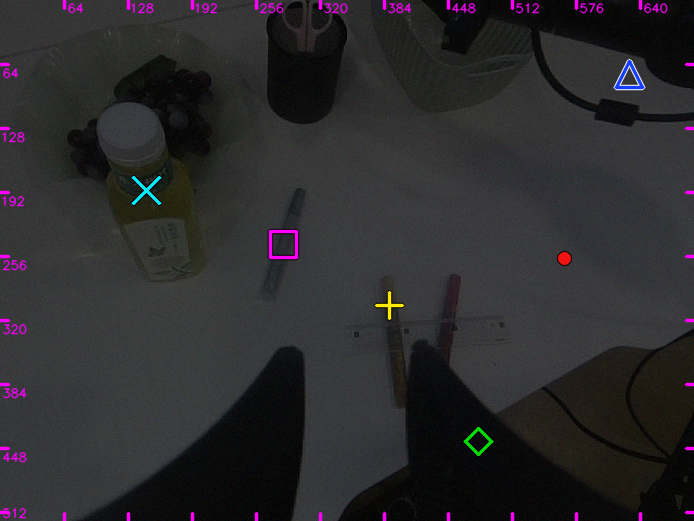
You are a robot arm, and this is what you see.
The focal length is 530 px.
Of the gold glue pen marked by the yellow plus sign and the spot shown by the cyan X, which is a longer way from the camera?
the gold glue pen marked by the yellow plus sign
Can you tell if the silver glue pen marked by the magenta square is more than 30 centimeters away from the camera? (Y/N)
Y
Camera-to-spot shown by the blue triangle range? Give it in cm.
74.7 centimeters
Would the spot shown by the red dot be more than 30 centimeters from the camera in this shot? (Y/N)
Y
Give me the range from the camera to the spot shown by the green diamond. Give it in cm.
8.0 centimeters
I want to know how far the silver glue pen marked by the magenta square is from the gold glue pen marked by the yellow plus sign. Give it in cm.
12.3 centimeters
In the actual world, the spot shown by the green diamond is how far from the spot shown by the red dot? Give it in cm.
56.4 centimeters
